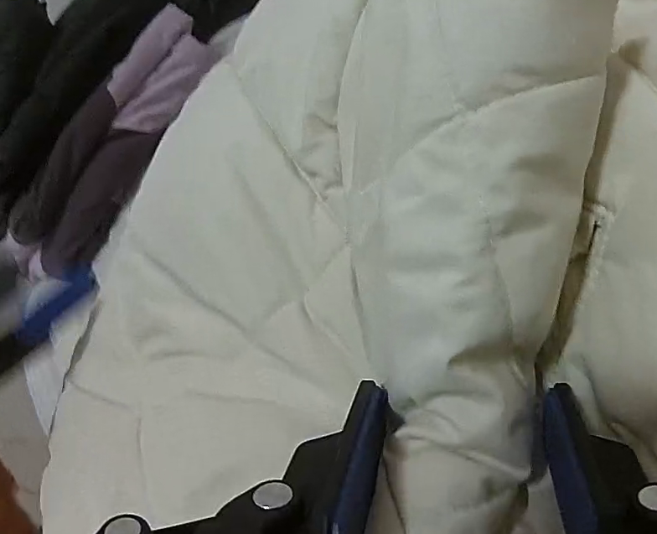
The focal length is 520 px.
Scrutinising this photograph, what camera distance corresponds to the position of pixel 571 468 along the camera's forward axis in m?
0.080

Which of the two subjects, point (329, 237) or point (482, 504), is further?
point (329, 237)

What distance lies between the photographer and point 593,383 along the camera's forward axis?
0.339 ft

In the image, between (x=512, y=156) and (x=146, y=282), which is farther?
(x=146, y=282)

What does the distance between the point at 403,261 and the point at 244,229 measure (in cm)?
6.9

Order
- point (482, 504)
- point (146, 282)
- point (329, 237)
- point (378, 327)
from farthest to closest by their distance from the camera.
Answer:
point (146, 282), point (329, 237), point (378, 327), point (482, 504)

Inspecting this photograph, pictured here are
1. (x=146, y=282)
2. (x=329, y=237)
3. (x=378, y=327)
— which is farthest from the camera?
(x=146, y=282)

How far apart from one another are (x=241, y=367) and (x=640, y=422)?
4.13 inches

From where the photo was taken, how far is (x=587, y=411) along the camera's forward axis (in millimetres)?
105

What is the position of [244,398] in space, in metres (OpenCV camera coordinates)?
(-0.024, 0.035, 0.138)

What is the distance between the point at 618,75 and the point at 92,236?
21.91 inches

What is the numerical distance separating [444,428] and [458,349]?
1.7 cm

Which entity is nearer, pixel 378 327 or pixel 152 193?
pixel 378 327

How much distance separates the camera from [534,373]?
0.349 ft

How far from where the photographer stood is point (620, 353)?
3.85 inches

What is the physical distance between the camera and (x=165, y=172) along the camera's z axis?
204mm

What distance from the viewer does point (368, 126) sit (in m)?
0.129

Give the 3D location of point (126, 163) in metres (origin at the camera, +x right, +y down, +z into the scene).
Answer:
(-0.237, -0.115, 0.557)

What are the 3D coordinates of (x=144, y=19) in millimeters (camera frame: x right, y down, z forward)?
(-239, -291, 553)

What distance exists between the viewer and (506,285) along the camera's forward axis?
0.324ft

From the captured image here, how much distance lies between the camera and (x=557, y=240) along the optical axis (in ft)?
0.329

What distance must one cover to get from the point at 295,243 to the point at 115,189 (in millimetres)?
477

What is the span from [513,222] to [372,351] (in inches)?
1.75
